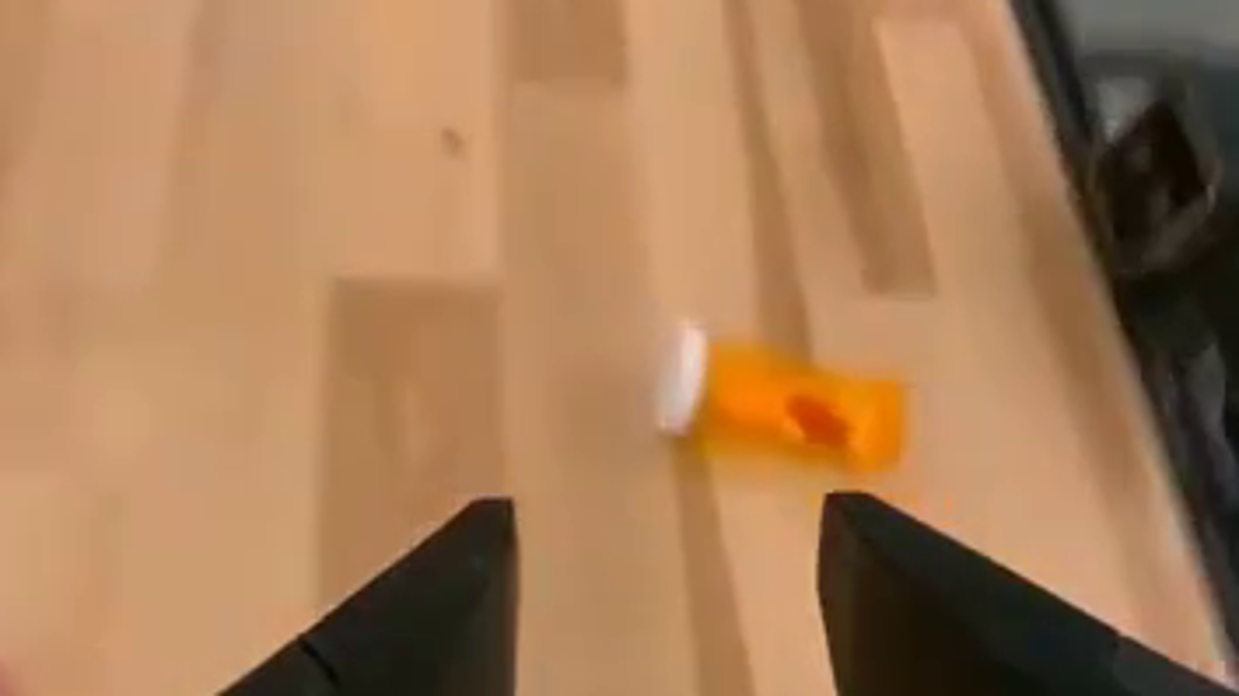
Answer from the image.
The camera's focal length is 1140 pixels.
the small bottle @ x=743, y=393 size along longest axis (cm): 6.8
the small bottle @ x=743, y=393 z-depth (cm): 30.3
